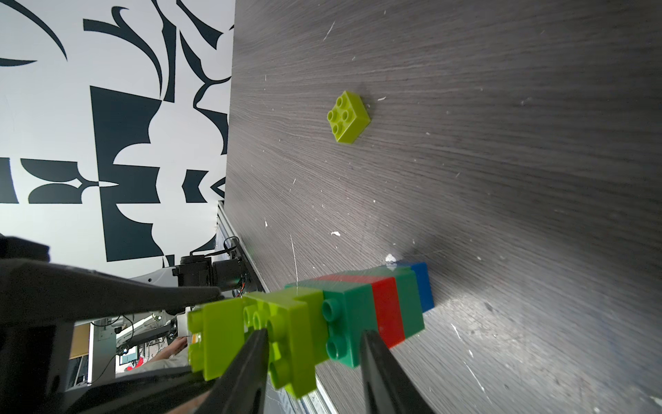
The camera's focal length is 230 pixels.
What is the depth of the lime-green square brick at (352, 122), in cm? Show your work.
Physical span ≈ 3.7 cm
Edge pixels: (334, 106), (362, 131)
Span in pixels = √((362 − 334)² + (131 − 106)²) = 38 px
Distance from the camera = focal length × physical span / span in pixels = 230 × 3.7 / 38 = 22.4 cm
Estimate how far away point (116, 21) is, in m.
0.516
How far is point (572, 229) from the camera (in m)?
0.112
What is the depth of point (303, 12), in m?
0.314
